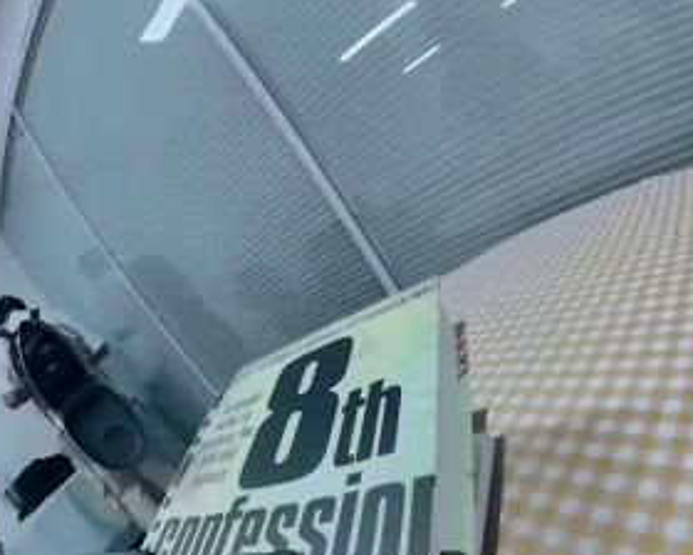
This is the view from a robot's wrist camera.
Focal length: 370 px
deeper of pixel (605, 63) and pixel (610, 318) = pixel (605, 63)
pixel (172, 226) distance from viewpoint = 129 cm
further back: pixel (258, 464) or pixel (686, 172) = pixel (686, 172)
